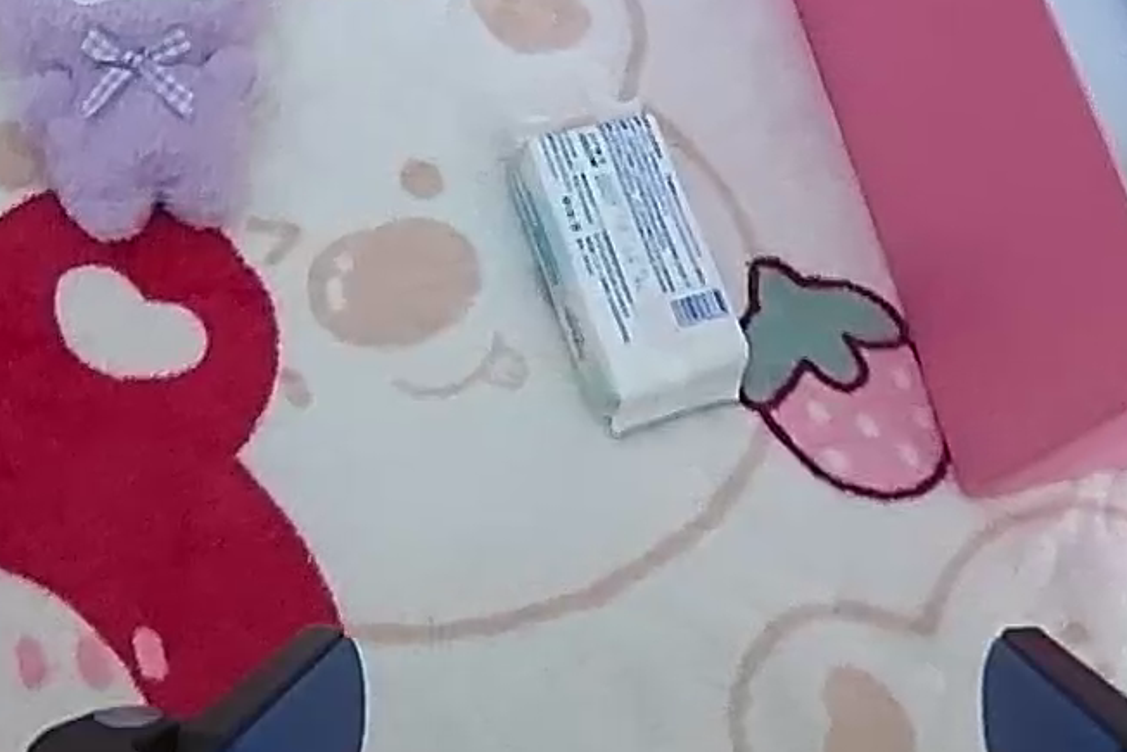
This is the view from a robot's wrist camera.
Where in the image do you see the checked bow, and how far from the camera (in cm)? (x=127, y=57), 31 centimetres
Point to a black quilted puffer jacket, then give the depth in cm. can't see any black quilted puffer jacket
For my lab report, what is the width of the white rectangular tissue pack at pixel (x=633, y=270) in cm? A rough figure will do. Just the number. 5
